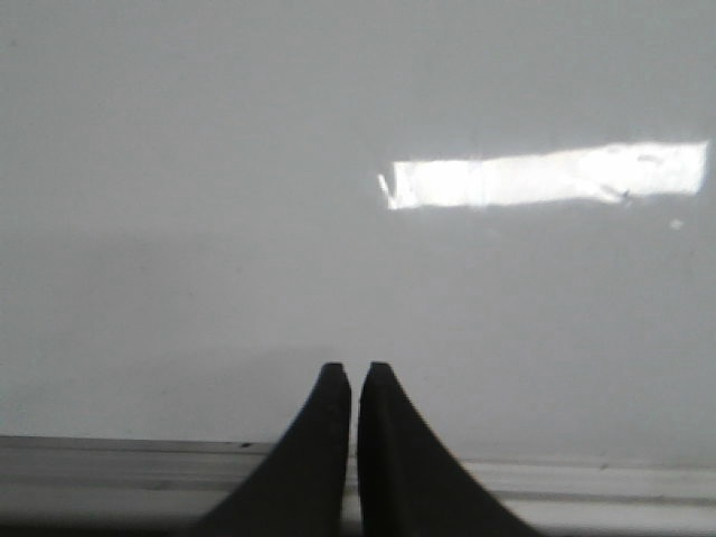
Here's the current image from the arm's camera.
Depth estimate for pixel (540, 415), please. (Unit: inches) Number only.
5.6
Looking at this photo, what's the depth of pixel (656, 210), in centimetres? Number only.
15.6
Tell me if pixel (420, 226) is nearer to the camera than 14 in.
Yes.
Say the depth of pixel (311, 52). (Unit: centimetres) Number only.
16.5
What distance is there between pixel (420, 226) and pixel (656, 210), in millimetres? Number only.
66
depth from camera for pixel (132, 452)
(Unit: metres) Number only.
0.140
